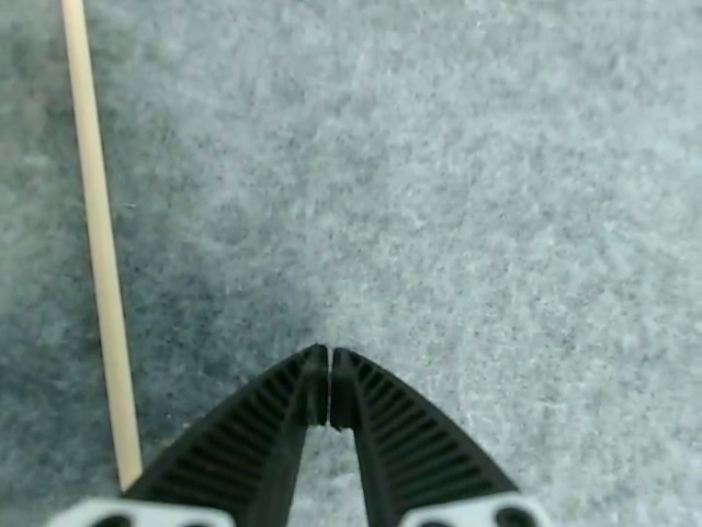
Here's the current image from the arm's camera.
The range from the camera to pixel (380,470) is 0.086 m.
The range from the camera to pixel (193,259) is 0.140 m.
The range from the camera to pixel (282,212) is 0.148 m.
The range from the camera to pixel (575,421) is 0.148 m.
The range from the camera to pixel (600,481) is 0.145 m.
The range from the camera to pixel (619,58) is 0.183 m.
